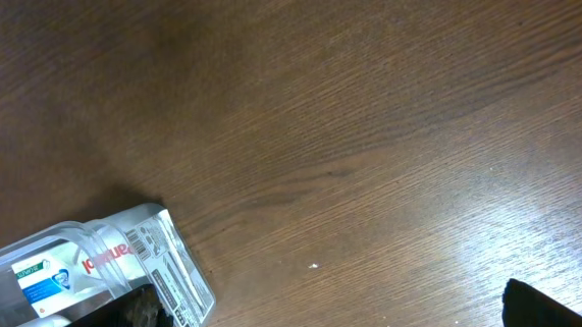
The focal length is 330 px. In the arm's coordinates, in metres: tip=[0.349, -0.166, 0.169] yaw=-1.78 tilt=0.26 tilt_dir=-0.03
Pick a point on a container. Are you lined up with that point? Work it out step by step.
Container: pixel (81, 263)
Spot straight below the gripper: (330, 186)
Offset right in the picture ~ -0.197 m
Offset up in the picture ~ -0.059 m
Picture right, in the arm's axes = (cos(yaw), sin(yaw)) = (cos(-1.78), sin(-1.78)) = (-0.208, -0.978)
Picture up, in the arm's axes = (-sin(yaw), cos(yaw)) = (0.978, -0.208)
Move = offset right * picture right + offset up * picture up = -0.197 * (-0.208, -0.978) + (-0.059) * (0.978, -0.208) = (-0.017, 0.205) m
Goal = tip + move = (0.349, -0.166) + (-0.017, 0.205) = (0.332, 0.039) m
Length of the move = sqrt((-0.017)**2 + 0.205**2) = 0.206 m
Lined up (within 0.02 m)? 0.206 >= 0.02, so no
